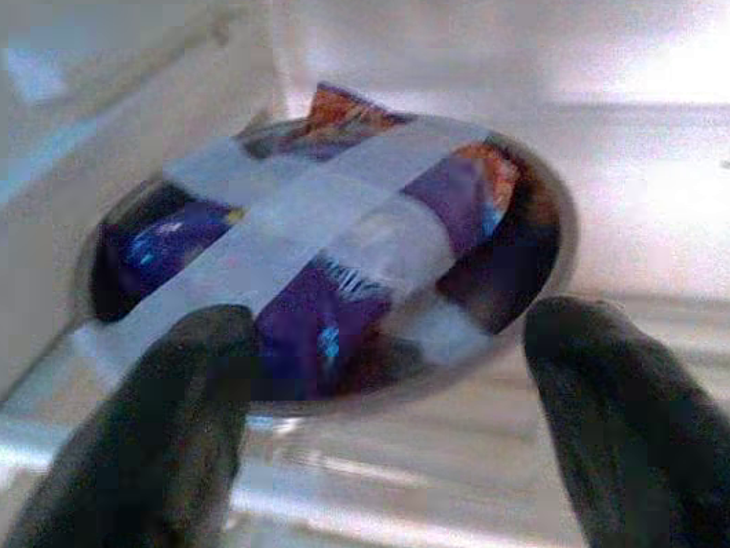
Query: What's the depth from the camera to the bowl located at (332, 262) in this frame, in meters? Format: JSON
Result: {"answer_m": 0.143}
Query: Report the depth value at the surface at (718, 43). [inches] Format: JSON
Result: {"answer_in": 9.7}
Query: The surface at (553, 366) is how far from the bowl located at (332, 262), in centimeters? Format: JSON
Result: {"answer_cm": 7.0}
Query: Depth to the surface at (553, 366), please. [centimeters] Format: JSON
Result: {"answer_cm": 8.6}
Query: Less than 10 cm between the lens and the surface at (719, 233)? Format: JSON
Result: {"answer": false}
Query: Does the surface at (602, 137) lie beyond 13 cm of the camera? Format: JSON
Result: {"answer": true}
